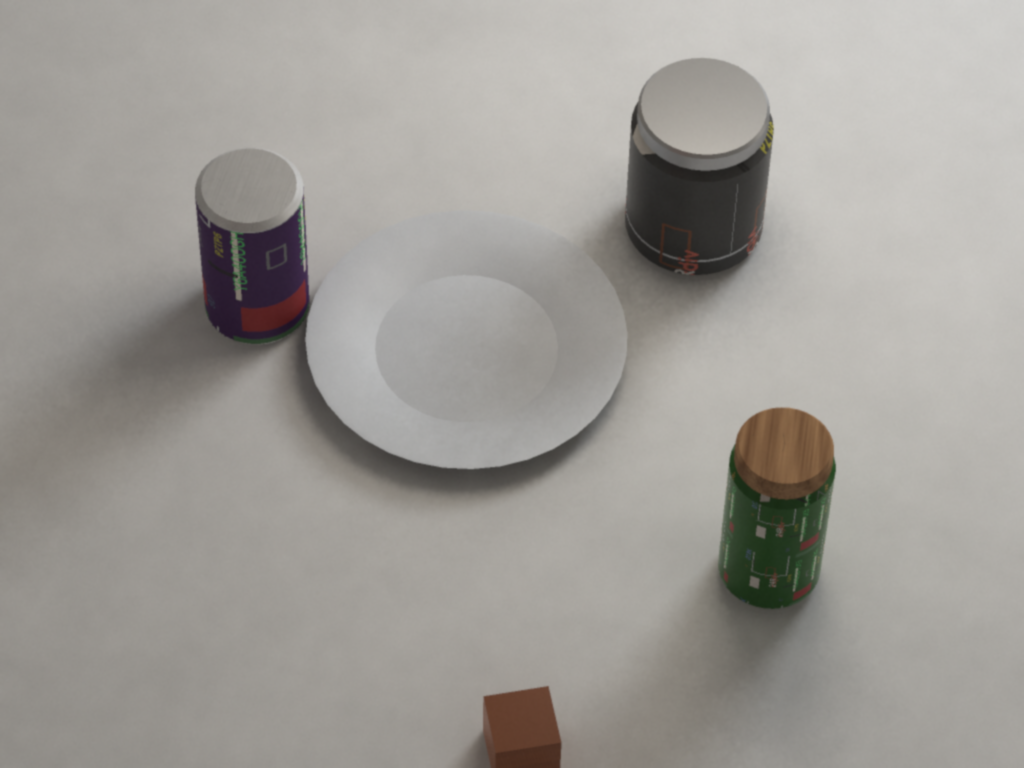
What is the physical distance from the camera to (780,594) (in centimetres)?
216.5

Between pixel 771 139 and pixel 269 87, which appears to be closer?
pixel 771 139

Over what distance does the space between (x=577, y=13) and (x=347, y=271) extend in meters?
0.276

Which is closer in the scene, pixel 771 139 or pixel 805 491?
pixel 805 491

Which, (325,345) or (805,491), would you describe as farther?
(325,345)

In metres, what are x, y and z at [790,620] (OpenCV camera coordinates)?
(0.166, 0.141, 2.180)

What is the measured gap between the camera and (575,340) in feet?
7.509

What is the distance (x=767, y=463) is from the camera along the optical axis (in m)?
2.085

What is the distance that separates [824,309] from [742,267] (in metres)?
0.061

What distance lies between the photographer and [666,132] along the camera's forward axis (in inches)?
88.36

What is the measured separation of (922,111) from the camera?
2414 mm

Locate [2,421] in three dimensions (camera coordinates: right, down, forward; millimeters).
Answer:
(-315, 23, 2256)

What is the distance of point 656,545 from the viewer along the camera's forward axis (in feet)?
7.249

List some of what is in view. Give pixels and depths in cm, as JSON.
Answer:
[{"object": "jar", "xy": [776, 508], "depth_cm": 209.1}]

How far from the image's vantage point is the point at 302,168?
237.8 cm

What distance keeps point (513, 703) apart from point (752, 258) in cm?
38.9

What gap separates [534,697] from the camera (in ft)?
6.893

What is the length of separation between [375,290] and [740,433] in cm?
31.5
